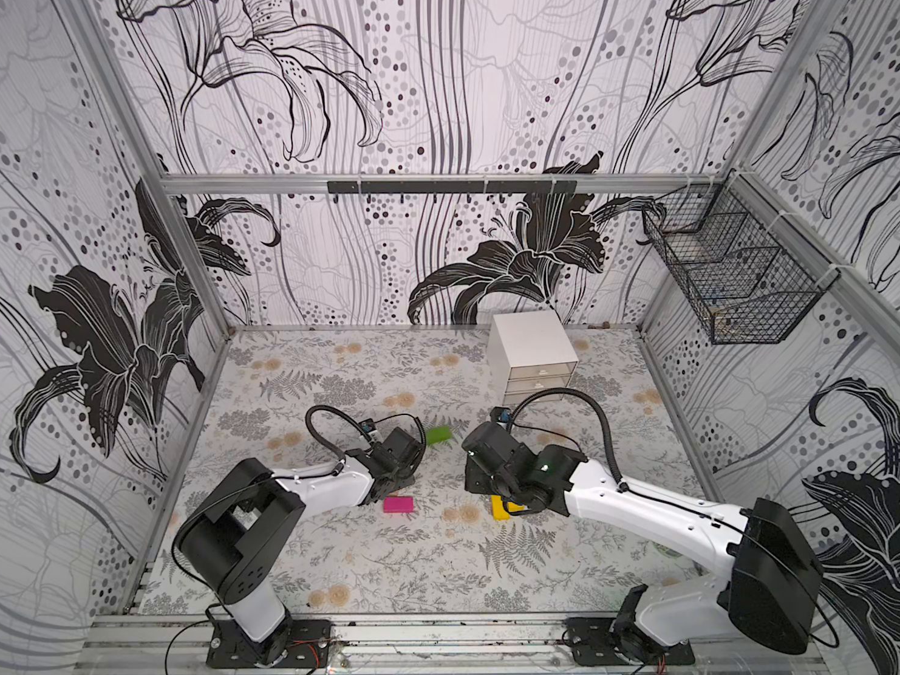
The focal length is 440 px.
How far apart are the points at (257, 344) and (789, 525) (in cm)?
112.5
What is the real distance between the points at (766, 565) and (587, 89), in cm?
80.8
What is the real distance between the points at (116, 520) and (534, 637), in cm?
79.7
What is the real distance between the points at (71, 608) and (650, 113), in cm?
136.2
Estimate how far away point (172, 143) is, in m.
0.883
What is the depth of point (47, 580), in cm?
68.0
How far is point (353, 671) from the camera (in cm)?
73.3
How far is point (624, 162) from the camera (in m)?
0.928
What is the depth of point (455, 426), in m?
1.033
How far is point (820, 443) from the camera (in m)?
0.742
